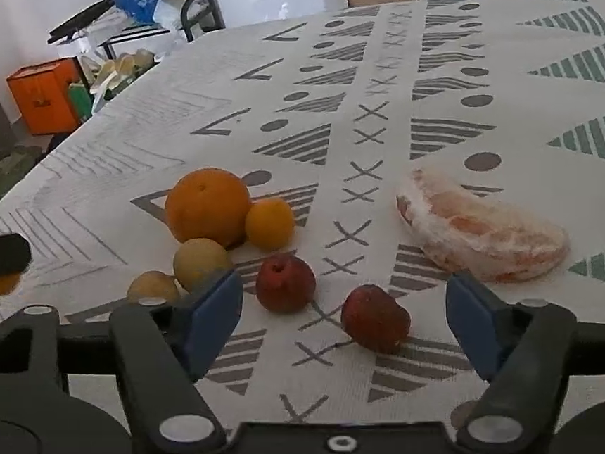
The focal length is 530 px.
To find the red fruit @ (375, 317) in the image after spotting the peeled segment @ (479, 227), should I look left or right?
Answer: left
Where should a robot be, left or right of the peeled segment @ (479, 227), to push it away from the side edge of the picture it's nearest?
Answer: right
